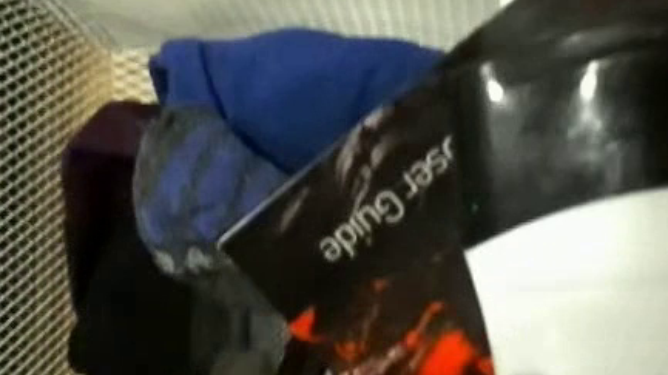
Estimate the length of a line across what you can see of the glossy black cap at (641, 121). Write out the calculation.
Physical size ≈ 2.9 cm
Edge pixels: (626, 19), (652, 188)
Size in the image = √((652 - 626)² + (188 - 19)²) = 171 px
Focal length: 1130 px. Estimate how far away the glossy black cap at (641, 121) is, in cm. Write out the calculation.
Distance from the camera = focal length × physical size / size in the image = 1130 × 2.9 / 171 = 19.2 cm
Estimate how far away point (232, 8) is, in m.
0.381
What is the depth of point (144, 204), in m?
0.345
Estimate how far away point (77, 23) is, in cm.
40.7
